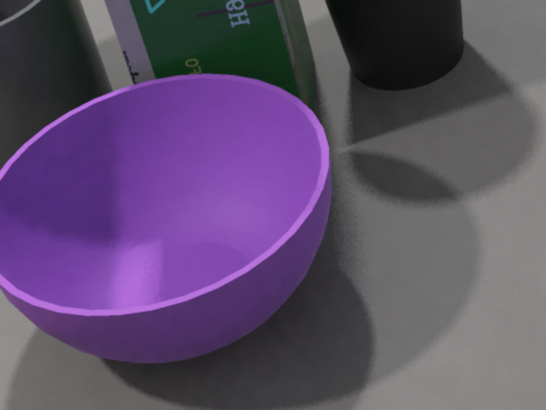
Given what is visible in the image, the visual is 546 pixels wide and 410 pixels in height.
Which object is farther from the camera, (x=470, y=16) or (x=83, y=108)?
(x=470, y=16)

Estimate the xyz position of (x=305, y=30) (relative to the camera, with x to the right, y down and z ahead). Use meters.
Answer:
(0.015, -0.082, 0.800)

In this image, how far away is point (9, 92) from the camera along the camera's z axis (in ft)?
2.456

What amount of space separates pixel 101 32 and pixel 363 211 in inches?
8.57

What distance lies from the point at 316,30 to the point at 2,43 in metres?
0.168

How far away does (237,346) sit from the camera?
2.207 ft

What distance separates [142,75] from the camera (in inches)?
28.49

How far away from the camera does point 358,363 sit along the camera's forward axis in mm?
650

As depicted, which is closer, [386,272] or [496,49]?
[386,272]

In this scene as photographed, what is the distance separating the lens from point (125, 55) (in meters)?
0.717

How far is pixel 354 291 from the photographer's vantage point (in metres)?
0.681

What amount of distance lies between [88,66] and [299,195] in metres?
0.138

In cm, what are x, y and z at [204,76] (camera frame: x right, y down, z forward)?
(-2.9, -5.4, 71.1)

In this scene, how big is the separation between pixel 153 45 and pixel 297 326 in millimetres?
136

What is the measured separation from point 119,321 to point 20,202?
0.108 metres

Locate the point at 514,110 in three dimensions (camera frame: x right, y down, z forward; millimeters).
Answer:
(106, -41, 745)

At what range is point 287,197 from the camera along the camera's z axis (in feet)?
2.305

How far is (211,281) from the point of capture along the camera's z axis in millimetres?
699

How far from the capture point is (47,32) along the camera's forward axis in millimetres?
746

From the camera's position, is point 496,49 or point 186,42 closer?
point 186,42

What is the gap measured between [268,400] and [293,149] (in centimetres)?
11.0
